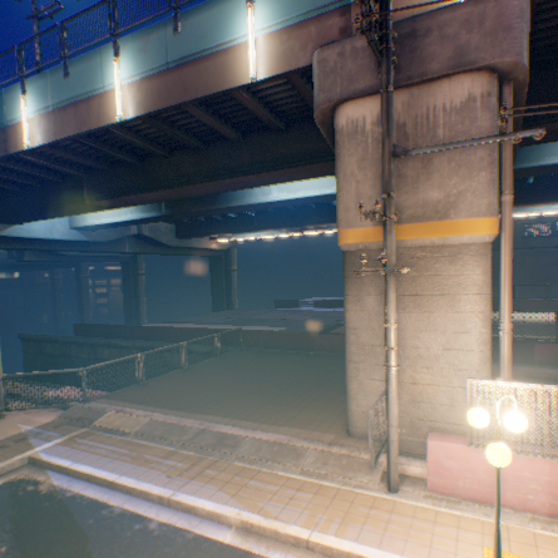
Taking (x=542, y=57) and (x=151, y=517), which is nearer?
(x=151, y=517)

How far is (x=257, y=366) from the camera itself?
17.0 m

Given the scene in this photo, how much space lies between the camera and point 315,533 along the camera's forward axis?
20.4 ft

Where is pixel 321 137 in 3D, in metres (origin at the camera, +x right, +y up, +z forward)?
(1.42, 4.76, 13.97)

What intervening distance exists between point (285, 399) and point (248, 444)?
337cm

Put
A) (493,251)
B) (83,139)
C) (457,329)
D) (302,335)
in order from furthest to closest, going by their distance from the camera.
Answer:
(493,251) > (302,335) > (83,139) > (457,329)

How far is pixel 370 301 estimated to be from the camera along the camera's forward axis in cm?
922

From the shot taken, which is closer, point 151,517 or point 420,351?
point 151,517

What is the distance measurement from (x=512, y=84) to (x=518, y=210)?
25655 mm

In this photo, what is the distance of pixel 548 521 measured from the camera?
21.0 ft

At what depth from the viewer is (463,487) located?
23.2 feet

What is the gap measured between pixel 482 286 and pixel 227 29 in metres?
9.47

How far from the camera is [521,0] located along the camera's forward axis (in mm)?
7931

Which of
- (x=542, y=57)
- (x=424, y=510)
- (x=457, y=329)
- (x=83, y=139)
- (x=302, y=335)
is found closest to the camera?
(x=424, y=510)

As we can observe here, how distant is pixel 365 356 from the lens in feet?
30.5

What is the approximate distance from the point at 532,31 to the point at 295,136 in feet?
23.0

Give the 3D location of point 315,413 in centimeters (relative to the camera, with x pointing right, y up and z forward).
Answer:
(101, -381, 1117)

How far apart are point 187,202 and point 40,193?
298 inches

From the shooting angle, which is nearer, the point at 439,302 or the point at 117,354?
the point at 439,302

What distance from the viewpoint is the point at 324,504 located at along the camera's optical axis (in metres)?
7.00

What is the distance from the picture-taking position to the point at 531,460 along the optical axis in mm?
6618

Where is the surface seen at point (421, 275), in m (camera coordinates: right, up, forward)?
(3.04, 0.06, 8.73)

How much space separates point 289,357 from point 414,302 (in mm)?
10581
